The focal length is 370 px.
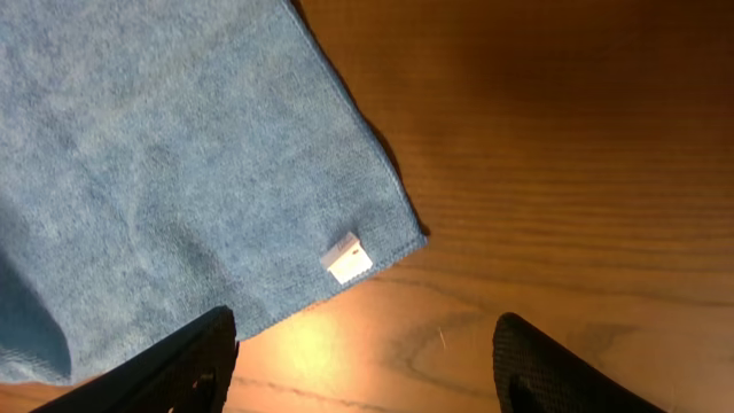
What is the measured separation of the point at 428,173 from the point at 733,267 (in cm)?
15.4

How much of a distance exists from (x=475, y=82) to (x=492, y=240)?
8.0 cm

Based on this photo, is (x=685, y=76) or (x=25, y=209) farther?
(x=25, y=209)

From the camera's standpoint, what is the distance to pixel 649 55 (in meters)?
0.169

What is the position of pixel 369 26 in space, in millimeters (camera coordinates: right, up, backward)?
(3, 87, -181)

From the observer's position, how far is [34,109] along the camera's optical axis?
0.686ft

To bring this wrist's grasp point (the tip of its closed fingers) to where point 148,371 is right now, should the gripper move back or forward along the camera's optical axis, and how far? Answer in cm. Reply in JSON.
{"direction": "back", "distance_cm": 2.9}

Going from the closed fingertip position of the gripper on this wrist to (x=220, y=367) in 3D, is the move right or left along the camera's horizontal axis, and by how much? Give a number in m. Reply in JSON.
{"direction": "left", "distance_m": 0.032}

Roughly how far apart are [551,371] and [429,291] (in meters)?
0.135

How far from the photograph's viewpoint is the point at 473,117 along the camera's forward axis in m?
0.182

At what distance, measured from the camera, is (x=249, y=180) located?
201mm

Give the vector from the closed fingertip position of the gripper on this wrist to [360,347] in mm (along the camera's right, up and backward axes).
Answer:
(-1, -46, -115)

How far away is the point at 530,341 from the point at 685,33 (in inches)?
6.96

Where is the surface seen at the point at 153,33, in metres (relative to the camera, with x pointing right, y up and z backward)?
(-0.111, 0.090, -0.194)

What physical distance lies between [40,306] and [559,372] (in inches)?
11.47

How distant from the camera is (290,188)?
0.199 meters

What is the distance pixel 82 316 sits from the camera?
22.9 cm

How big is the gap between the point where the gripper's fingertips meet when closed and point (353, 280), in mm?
109

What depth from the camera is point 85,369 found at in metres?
0.236

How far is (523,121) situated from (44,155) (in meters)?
0.265

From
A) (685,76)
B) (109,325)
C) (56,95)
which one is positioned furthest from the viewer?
(109,325)

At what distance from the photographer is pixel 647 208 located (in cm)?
18.0

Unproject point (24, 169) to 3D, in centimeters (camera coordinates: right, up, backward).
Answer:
(-19.9, 2.1, -21.6)

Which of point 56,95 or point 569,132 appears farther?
point 56,95

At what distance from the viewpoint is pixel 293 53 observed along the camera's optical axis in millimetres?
187

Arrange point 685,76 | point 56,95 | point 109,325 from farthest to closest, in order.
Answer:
point 109,325, point 56,95, point 685,76

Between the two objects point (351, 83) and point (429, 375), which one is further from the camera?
point (429, 375)
